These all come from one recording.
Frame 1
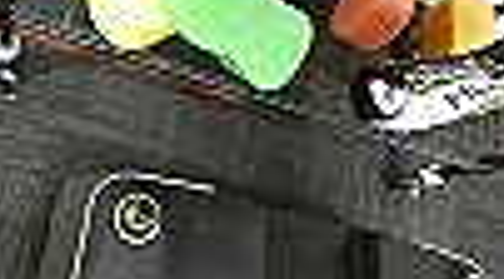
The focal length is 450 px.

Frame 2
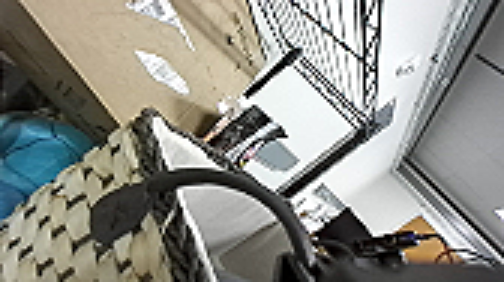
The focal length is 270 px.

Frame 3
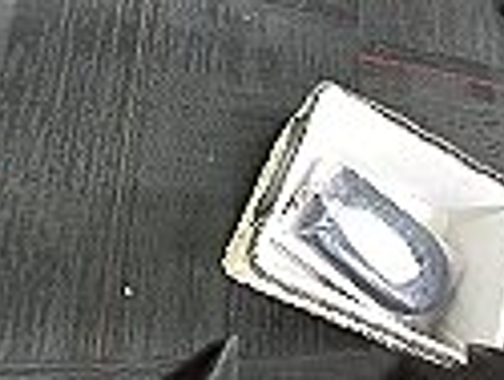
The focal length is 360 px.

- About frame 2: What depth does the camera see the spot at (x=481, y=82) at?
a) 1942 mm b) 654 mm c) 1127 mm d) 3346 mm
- a
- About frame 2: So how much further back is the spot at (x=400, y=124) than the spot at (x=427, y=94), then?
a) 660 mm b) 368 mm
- b
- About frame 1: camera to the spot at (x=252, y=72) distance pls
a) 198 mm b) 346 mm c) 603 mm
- c
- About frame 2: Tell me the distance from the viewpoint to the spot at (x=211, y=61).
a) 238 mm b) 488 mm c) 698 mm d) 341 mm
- d
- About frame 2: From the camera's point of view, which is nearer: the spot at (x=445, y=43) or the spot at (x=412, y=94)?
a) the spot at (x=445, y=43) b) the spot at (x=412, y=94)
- a
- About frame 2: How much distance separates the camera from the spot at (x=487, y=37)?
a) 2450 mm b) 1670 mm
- b
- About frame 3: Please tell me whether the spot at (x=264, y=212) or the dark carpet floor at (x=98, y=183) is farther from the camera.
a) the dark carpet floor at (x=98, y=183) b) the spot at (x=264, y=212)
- a
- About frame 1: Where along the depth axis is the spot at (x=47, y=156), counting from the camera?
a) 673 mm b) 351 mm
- a
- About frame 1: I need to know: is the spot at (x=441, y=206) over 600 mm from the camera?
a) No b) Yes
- b
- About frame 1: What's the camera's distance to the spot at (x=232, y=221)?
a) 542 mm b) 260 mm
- a
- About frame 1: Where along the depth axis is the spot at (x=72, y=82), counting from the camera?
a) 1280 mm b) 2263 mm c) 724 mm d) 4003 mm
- c
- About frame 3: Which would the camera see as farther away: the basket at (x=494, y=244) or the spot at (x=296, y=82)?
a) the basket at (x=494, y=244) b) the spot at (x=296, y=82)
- b
